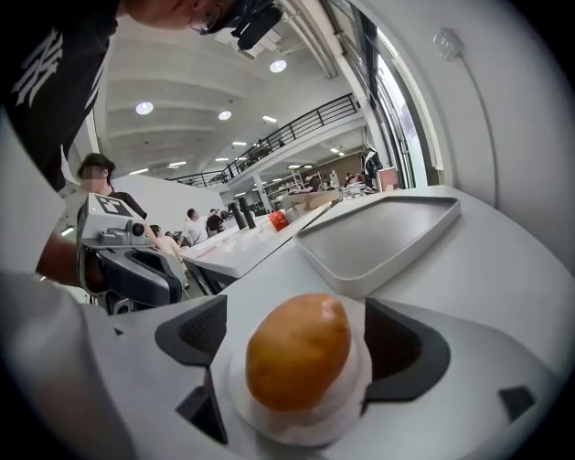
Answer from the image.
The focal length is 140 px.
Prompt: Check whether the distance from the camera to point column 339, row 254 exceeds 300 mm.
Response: No

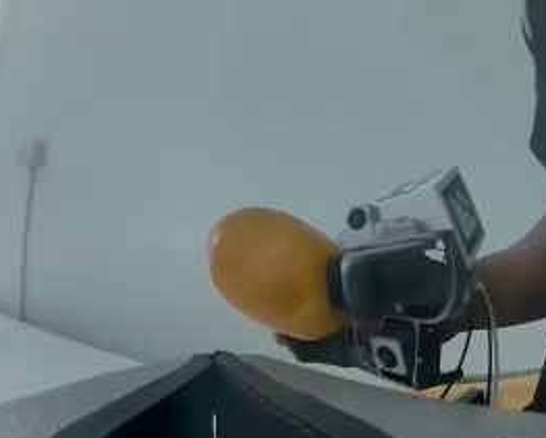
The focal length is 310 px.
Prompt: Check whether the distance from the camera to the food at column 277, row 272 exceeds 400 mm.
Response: No

